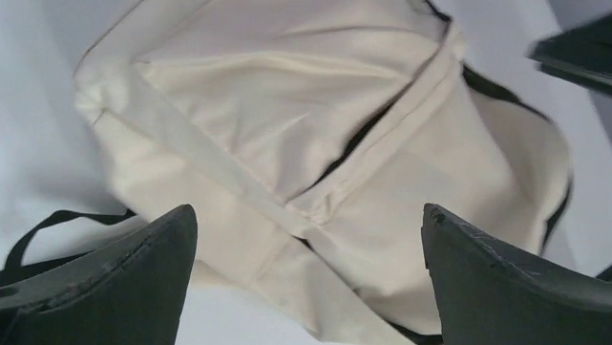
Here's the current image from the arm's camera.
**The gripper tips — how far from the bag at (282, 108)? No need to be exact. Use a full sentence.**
The separation between the fingertips and the bag at (282, 108) measures 122 mm.

